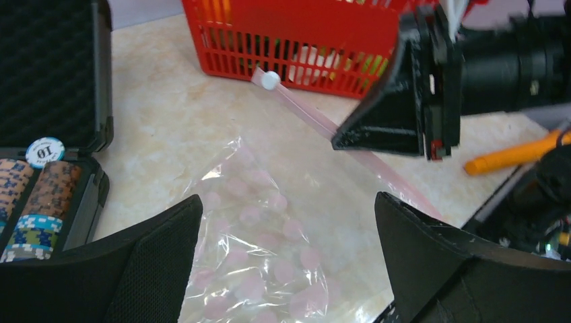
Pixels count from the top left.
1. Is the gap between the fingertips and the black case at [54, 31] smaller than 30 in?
Yes
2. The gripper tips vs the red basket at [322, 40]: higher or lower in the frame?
The gripper tips are lower in the frame.
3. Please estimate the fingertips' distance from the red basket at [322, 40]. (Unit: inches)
About 15 in from the red basket.
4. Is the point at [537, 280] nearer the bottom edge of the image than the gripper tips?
Yes.
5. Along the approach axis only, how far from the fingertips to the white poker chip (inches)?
6 in from the fingertips.
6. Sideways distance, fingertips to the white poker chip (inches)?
12 in to the left, roughly.
